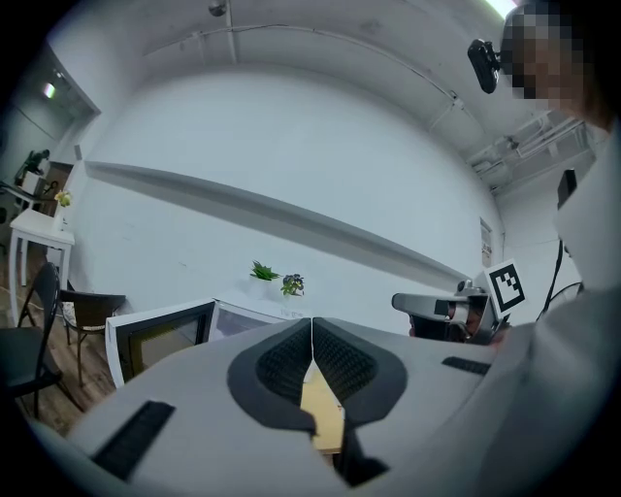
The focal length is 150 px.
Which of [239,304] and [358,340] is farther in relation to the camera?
[239,304]

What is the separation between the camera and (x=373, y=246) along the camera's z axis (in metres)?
0.95

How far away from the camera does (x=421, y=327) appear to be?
16.9cm

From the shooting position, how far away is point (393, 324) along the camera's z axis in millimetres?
924

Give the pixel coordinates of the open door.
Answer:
(159, 335)

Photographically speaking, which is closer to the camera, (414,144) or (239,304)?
(239,304)

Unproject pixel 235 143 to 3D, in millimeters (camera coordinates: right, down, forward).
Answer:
(-449, -630, 707)

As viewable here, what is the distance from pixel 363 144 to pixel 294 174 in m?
0.55

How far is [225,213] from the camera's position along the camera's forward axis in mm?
803

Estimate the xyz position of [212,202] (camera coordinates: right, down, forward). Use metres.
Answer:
(-0.614, -0.289, 0.792)

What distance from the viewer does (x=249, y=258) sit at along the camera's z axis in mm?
806

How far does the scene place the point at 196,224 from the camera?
30.03 inches

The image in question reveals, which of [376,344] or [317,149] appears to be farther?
[317,149]

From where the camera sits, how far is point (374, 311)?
2.973 ft

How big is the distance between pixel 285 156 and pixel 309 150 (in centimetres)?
14.6

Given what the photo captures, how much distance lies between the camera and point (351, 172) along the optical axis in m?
0.80

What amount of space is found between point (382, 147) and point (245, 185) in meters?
0.97

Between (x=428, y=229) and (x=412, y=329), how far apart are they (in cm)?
97.9
